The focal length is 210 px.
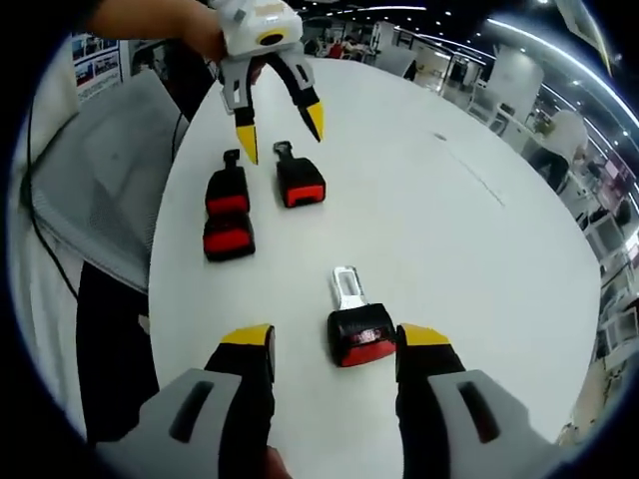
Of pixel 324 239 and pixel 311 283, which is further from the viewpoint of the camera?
pixel 324 239

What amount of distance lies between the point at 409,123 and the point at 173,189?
632 millimetres

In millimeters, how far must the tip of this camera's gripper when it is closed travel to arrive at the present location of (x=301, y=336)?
59

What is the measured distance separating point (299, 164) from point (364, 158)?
0.501 ft

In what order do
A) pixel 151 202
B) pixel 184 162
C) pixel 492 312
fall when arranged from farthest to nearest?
pixel 184 162, pixel 151 202, pixel 492 312

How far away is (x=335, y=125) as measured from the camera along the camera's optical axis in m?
0.46

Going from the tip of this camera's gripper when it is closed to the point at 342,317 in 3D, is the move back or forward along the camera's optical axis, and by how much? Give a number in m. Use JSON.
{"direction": "forward", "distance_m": 0.036}

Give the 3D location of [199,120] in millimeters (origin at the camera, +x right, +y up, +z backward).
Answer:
(-364, 346, -461)

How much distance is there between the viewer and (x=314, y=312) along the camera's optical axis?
7.42 inches

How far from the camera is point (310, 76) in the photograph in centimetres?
19.3

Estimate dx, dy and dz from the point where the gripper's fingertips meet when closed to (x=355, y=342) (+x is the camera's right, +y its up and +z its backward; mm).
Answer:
(19, -17, -21)

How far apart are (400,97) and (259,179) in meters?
0.79

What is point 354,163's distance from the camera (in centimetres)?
35.9

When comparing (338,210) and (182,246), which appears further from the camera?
(338,210)

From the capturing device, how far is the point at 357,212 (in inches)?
10.99

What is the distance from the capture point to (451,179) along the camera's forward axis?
384mm

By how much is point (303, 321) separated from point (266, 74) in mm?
1256

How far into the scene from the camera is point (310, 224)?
0.26m

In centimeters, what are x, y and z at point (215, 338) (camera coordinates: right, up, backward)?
(-10.0, -9.0, -15.9)

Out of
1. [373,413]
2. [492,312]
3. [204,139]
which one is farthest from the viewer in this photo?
[204,139]

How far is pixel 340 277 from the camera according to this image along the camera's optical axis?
0.21 m

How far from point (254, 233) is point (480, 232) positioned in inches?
13.81

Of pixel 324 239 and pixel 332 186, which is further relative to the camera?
pixel 332 186

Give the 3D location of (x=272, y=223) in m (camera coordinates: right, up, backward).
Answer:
(-0.064, 0.020, -0.251)

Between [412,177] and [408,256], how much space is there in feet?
0.63

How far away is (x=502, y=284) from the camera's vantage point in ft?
0.74

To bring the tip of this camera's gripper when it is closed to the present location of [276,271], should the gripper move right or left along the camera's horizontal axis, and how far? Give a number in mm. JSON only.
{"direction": "left", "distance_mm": 54}
